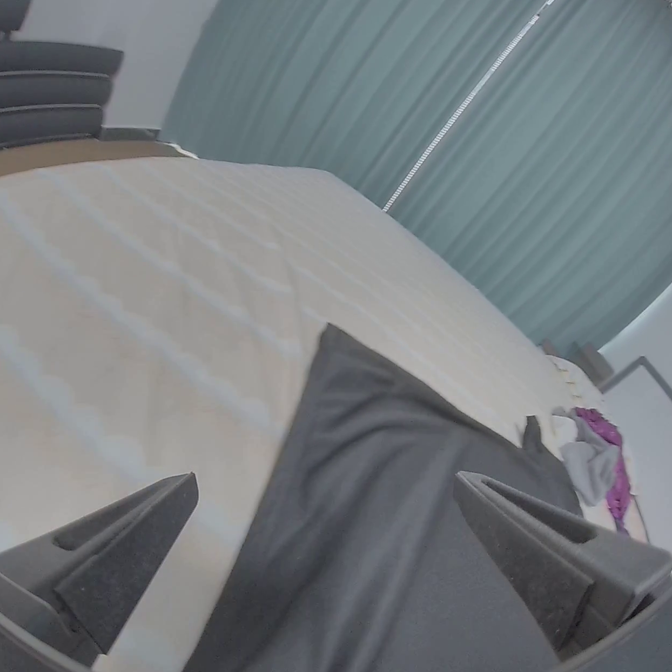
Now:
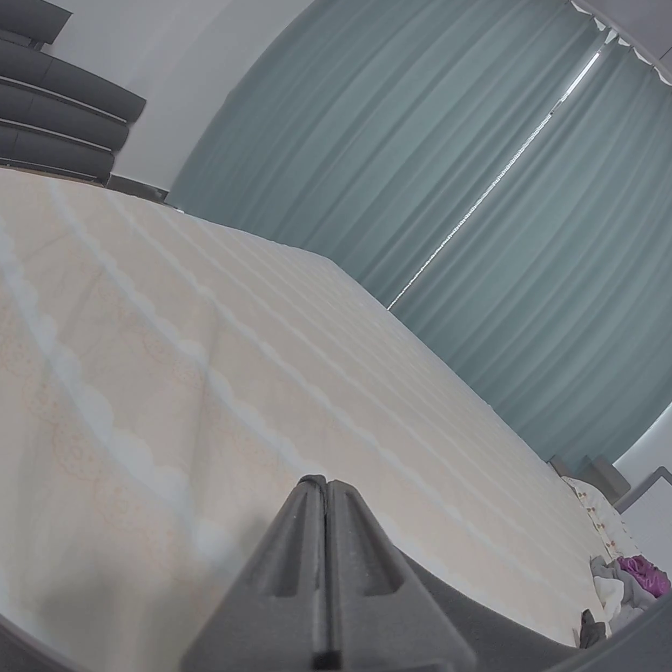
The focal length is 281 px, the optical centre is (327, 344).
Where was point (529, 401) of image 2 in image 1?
[520, 288]
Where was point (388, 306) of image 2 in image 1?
[386, 206]
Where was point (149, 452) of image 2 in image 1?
[276, 282]
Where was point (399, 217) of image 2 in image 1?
[389, 124]
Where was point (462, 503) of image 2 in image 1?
[426, 327]
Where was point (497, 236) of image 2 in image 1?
[484, 136]
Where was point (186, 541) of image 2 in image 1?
[297, 306]
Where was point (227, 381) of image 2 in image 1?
[292, 259]
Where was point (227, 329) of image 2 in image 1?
[282, 235]
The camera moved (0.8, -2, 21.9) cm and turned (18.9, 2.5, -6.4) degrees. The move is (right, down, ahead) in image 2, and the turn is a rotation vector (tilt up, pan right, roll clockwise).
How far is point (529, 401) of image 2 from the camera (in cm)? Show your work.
Match in image 1: (520, 288)
Lens distortion: too large to triangulate
Depth by eye ≈ 126.8 cm
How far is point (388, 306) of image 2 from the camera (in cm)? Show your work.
Match in image 1: (386, 206)
Lens distortion: too large to triangulate
Depth by eye ≈ 139.7 cm
